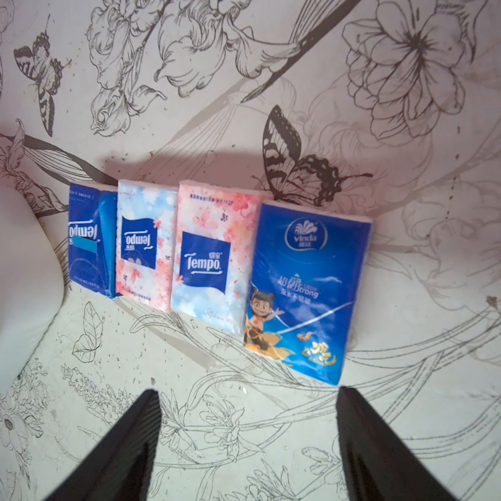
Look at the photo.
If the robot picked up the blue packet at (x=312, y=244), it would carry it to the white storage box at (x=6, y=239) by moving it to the left in the frame.
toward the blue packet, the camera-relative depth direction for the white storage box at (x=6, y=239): closer
